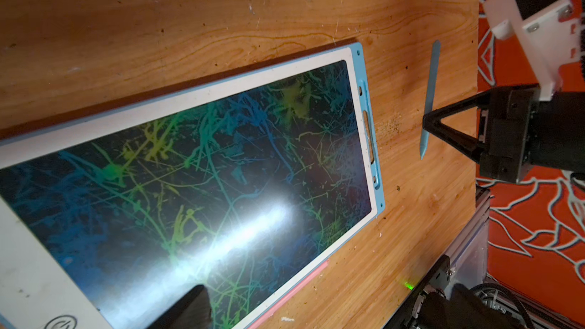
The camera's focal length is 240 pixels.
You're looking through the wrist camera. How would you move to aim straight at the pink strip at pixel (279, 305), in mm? It needs 47 mm to the left and 134 mm down.
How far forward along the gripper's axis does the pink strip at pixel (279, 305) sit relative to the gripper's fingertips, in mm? 86 mm forward.
